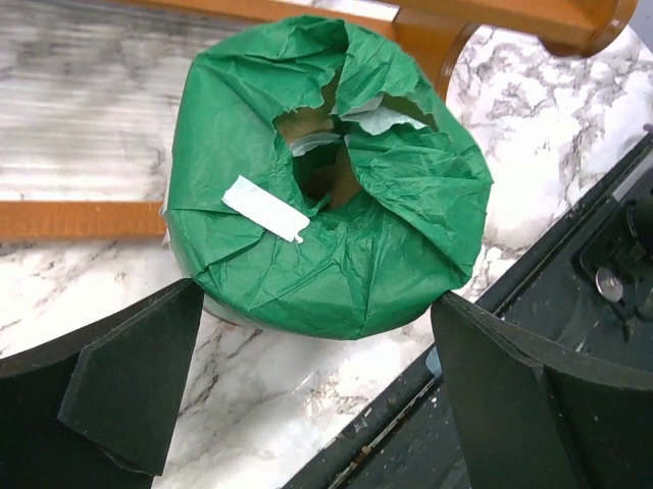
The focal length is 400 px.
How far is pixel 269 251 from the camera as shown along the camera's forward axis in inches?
4.88

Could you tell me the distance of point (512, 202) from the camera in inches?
13.69

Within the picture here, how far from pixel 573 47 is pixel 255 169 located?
16.2 cm

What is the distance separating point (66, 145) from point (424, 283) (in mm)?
231

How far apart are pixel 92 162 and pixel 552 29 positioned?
254 millimetres

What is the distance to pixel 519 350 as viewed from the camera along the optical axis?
0.280 feet

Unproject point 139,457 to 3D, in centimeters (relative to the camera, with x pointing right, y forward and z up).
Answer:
(-4.9, 10.2, -5.4)

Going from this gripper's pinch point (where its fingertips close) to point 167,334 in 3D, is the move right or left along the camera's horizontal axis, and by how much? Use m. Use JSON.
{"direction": "left", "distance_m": 0.042}

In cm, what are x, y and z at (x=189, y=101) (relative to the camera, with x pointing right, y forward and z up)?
(-4.3, 12.3, 4.6)

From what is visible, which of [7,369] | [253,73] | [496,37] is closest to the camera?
[7,369]

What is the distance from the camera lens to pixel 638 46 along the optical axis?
0.508m

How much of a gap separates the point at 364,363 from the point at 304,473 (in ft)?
0.240

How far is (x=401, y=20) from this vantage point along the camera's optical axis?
1.042 ft

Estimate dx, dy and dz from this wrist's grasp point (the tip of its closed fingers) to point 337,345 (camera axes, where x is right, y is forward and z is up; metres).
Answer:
(0.011, 0.107, -0.043)

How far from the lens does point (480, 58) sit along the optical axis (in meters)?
0.396

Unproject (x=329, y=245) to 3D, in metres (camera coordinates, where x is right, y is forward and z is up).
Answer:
(0.000, 0.128, 0.001)

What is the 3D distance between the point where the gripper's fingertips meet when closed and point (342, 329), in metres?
0.025

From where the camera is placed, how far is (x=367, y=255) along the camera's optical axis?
128 mm

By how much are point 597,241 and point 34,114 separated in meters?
0.445

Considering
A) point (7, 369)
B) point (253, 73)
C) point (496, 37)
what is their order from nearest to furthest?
point (7, 369)
point (253, 73)
point (496, 37)

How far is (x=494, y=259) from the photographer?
1.053ft

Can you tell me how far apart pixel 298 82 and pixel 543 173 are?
328 millimetres

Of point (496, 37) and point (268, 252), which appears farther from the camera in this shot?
point (496, 37)

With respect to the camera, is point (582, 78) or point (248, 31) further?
point (582, 78)

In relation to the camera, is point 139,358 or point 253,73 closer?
point 139,358

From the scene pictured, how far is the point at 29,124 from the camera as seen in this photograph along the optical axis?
236 mm

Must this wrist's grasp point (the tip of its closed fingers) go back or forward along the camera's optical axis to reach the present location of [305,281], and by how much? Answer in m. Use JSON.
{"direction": "back", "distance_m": 0.027}
